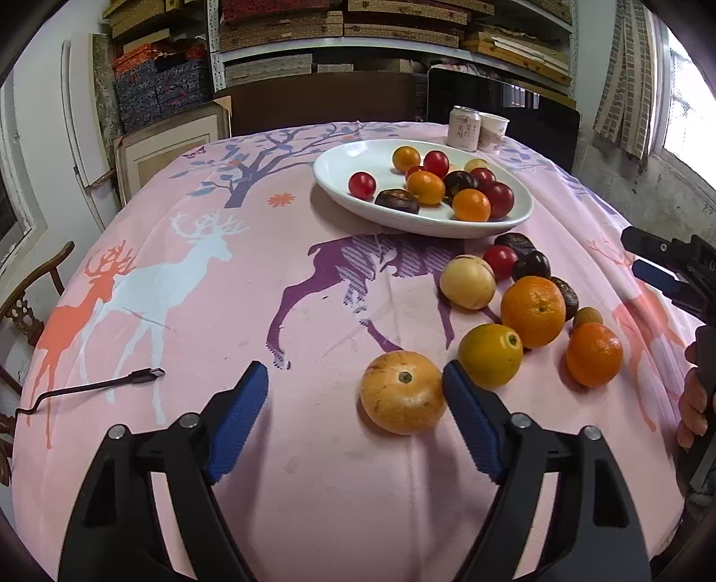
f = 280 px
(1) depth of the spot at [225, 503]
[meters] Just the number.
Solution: 0.096
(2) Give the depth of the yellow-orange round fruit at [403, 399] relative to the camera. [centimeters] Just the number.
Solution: 11.5
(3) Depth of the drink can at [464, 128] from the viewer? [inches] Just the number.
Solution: 17.1
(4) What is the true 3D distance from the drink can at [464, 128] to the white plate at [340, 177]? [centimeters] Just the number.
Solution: 32.3
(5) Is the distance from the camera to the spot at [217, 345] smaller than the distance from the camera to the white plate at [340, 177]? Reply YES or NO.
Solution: YES
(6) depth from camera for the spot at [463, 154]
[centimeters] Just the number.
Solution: 35.4
